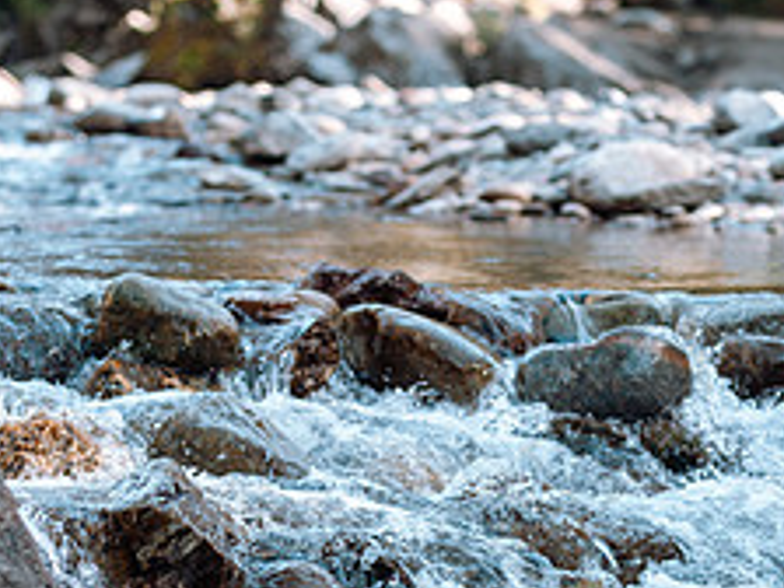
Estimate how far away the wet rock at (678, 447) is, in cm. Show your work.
Opposite edges: (646, 420), (702, 468)
Real size ≈ 25.2 cm
Apparent size = √((702 - 646)² + (468 - 420)²) = 74 px
Focal length ≈ 1550 px
Depth = focal length · real size / apparent size = 1550 · 25.2 / 74 = 527.8 cm
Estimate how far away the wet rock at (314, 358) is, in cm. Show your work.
Opposite edges: (319, 317), (310, 395)
Real size ≈ 27.5 cm
Apparent size = √((319 - 310)² + (395 - 317)²) = 79 px
Depth = focal length · real size / apparent size = 1550 · 27.5 / 79 = 539.6 cm
